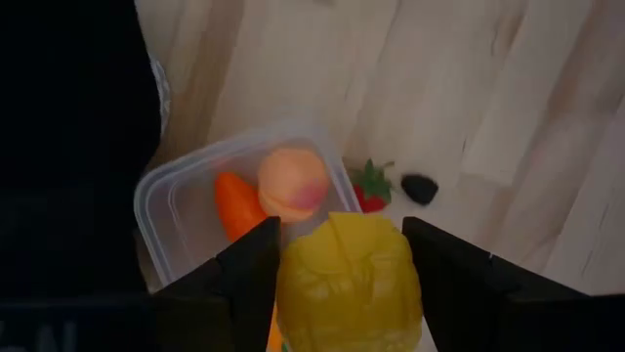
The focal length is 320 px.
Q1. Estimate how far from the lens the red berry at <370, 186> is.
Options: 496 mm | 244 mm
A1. 244 mm

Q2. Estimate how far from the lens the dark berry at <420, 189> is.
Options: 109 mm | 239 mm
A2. 239 mm

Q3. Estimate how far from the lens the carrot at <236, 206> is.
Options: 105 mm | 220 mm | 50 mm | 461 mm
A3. 220 mm

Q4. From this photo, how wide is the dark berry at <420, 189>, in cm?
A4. 2.8 cm.

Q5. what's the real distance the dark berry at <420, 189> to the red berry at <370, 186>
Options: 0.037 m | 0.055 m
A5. 0.037 m

